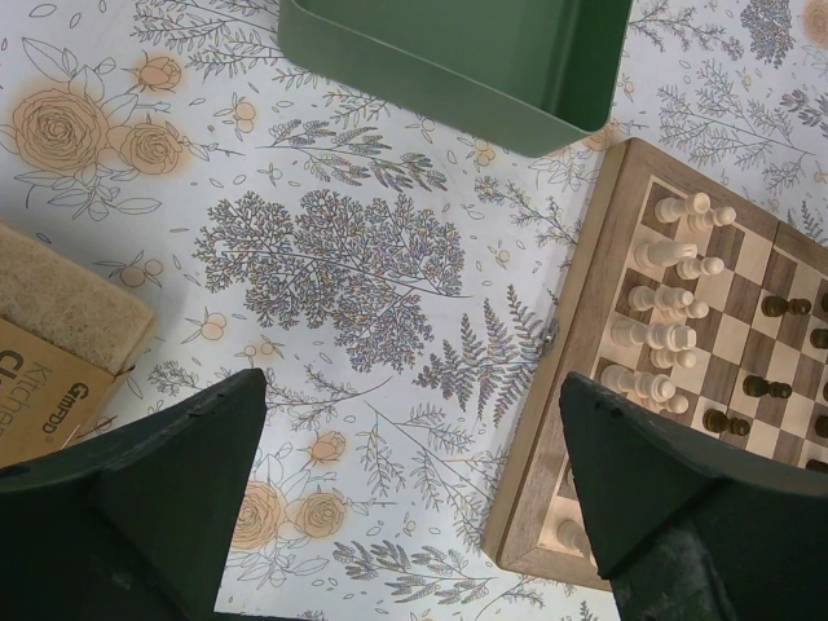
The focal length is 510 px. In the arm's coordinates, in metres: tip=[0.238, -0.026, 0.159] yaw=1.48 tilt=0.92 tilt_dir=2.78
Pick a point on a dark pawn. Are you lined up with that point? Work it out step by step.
Dark pawn: pixel (774, 307)
Spot straight below the gripper: (327, 349)
Gap right in the picture: about 0.321 m
Gap up in the picture: about 0.028 m
Picture right, in the arm's axes = (cos(yaw), sin(yaw)) = (cos(1.48), sin(1.48)) = (0.091, 0.996)
Picture up, in the arm's axes = (-sin(yaw), cos(yaw)) = (-0.996, 0.091)
Move = gap right * picture right + gap up * picture up = 0.321 * (0.091, 0.996) + 0.028 * (-0.996, 0.091) = (0.001, 0.322) m
New position = tip + move = (0.238, -0.026) + (0.001, 0.322) = (0.239, 0.296) m
Distance to move = sqrt(0.001^2 + 0.322^2) = 0.322 m
Lined up (within 0.02 m)? 0.322 >= 0.02, so no
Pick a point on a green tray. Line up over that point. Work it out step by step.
Green tray: pixel (519, 74)
Spot straight below the gripper: (327, 349)
Gap right in the picture: about 0.120 m
Gap up in the picture: about 0.177 m
Picture right, in the arm's axes = (cos(yaw), sin(yaw)) = (cos(1.48), sin(1.48)) = (0.091, 0.996)
Picture up, in the arm's axes = (-sin(yaw), cos(yaw)) = (-0.996, 0.091)
Move = gap right * picture right + gap up * picture up = 0.120 * (0.091, 0.996) + 0.177 * (-0.996, 0.091) = (-0.165, 0.136) m
New position = tip + move = (0.238, -0.026) + (-0.165, 0.136) = (0.073, 0.110) m
Distance to move = sqrt((-0.165)^2 + 0.136^2) = 0.214 m
Lined up before the move (within 0.02 m)? 0.214 >= 0.02, so no
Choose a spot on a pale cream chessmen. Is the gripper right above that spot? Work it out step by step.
Pale cream chessmen: pixel (670, 210)
Spot straight below the gripper: (327, 349)
Gap right in the picture: about 0.218 m
Gap up in the picture: about 0.090 m
Picture right, in the arm's axes = (cos(yaw), sin(yaw)) = (cos(1.48), sin(1.48)) = (0.091, 0.996)
Picture up, in the arm's axes = (-sin(yaw), cos(yaw)) = (-0.996, 0.091)
Move = gap right * picture right + gap up * picture up = 0.218 * (0.091, 0.996) + 0.090 * (-0.996, 0.091) = (-0.070, 0.225) m
New position = tip + move = (0.238, -0.026) + (-0.070, 0.225) = (0.168, 0.199) m
Distance to move = sqrt((-0.070)^2 + 0.225^2) = 0.236 m
Lined up (within 0.02 m)? 0.236 >= 0.02, so no
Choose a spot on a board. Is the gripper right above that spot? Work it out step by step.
Board: pixel (769, 258)
Spot straight below the gripper: (327, 349)
Gap right in the picture: about 0.319 m
Gap up in the picture: about 0.065 m
Picture right, in the arm's axes = (cos(yaw), sin(yaw)) = (cos(1.48), sin(1.48)) = (0.091, 0.996)
Picture up, in the arm's axes = (-sin(yaw), cos(yaw)) = (-0.996, 0.091)
Move = gap right * picture right + gap up * picture up = 0.319 * (0.091, 0.996) + 0.065 * (-0.996, 0.091) = (-0.036, 0.324) m
New position = tip + move = (0.238, -0.026) + (-0.036, 0.324) = (0.202, 0.298) m
Distance to move = sqrt((-0.036)^2 + 0.324^2) = 0.326 m
Lined up (within 0.02 m)? 0.326 >= 0.02, so no
